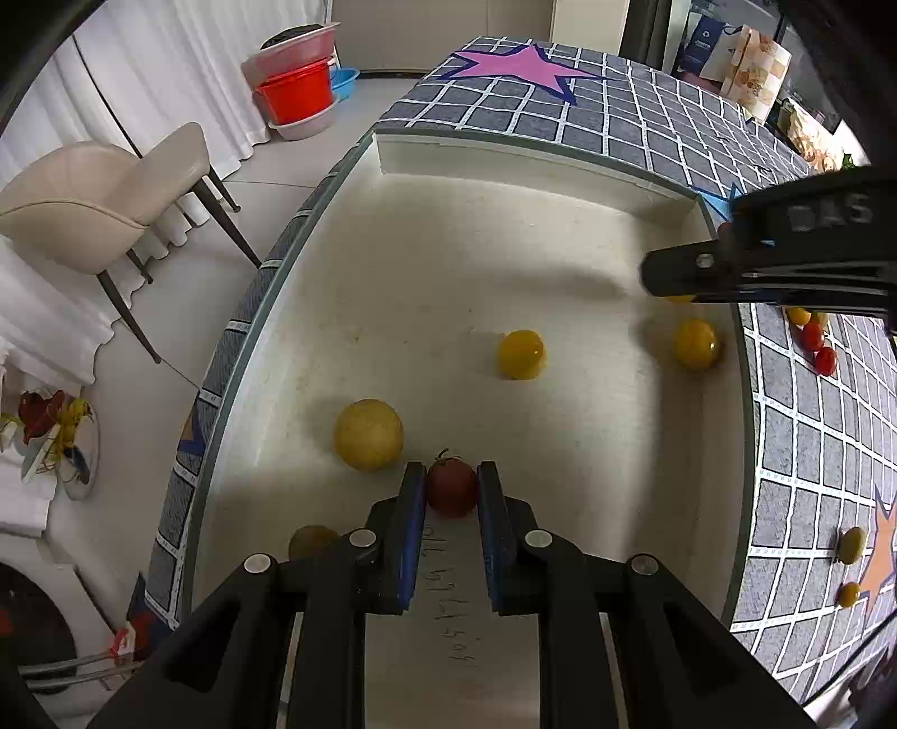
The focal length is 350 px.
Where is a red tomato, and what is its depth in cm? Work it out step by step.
Pixel: (449, 476)
Edges: (435, 510), (468, 465)
Apparent size = √((468 - 435)² + (510 - 465)²) = 56 px
True size ≈ 2.0 cm
Distance from the camera = focal length · true size / apparent size = 350 · 2.0 / 56 = 12.5 cm
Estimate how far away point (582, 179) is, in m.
0.177
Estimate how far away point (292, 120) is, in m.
1.048
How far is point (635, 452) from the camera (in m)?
0.134
